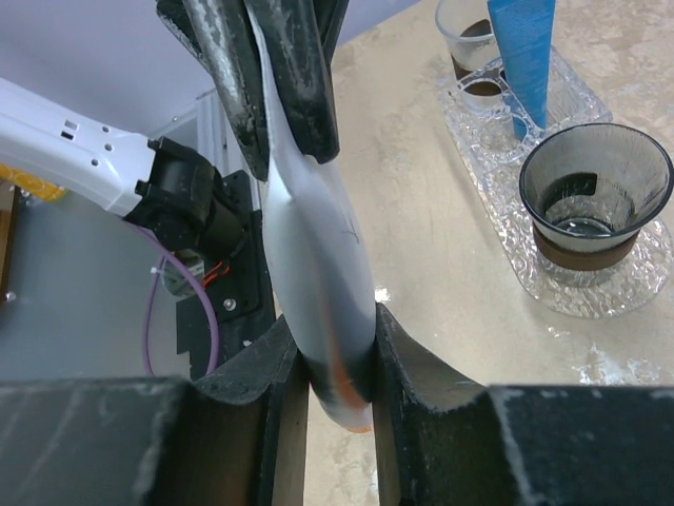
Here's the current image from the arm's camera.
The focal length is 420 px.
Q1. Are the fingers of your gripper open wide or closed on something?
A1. They're closed on a white object, holding it between them.

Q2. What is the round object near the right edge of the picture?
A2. It's a see-through, smoky grey cup with a brown band around its lower part.

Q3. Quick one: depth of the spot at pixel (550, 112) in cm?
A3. around 40.5cm

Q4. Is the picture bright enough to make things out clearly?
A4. Yes, the scene is well lit and most things are easy to make out.

